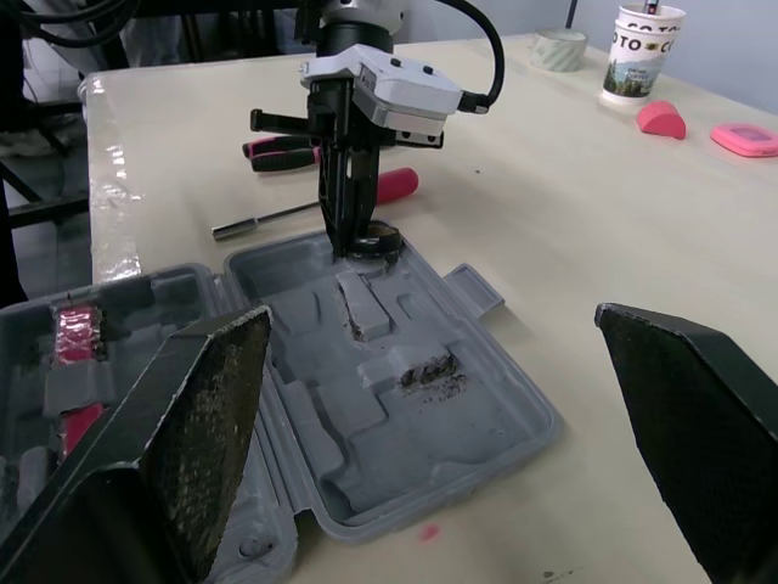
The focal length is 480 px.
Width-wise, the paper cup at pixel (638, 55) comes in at 57 mm.
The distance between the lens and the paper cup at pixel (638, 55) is 533 mm.
